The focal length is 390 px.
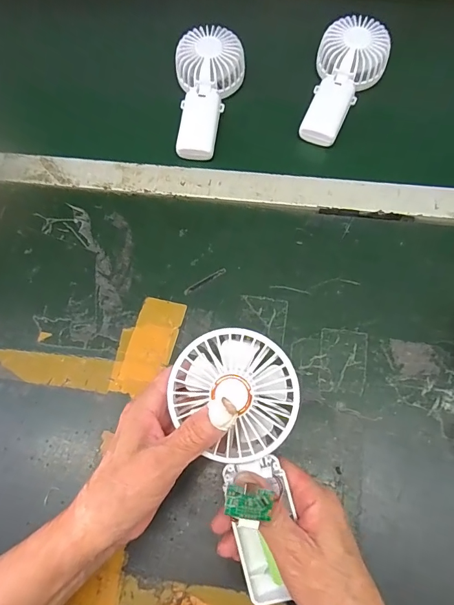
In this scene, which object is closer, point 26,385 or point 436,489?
point 436,489

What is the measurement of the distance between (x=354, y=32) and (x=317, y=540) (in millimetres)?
547

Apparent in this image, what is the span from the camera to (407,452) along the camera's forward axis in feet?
1.146

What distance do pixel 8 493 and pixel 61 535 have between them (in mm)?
144

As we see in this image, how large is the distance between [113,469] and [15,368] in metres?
0.202

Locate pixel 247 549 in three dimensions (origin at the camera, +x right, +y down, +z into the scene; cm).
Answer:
(1.5, 17.7, 28.0)

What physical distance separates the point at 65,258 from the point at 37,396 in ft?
0.489

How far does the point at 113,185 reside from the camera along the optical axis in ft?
1.501

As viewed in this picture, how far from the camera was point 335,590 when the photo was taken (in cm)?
23.2

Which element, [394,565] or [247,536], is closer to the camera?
[247,536]

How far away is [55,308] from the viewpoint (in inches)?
16.04

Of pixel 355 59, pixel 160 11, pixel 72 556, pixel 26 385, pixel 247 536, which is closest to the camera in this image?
pixel 72 556

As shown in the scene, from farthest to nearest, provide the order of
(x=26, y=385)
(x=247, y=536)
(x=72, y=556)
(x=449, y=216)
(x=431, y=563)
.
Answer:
(x=449, y=216) → (x=26, y=385) → (x=431, y=563) → (x=247, y=536) → (x=72, y=556)

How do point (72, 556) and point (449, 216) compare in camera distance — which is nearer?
point (72, 556)

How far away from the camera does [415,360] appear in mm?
380

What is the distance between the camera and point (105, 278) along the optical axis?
1.376 feet

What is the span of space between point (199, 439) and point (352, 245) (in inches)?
11.36

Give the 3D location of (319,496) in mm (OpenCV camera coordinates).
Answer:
(62, 131, 264)

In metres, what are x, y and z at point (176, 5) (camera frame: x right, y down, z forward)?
(-0.102, -0.602, 0.793)

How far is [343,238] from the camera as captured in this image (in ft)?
1.433

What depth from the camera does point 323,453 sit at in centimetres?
35.2

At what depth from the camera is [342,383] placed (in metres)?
0.375

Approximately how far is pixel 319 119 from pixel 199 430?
1.291 feet
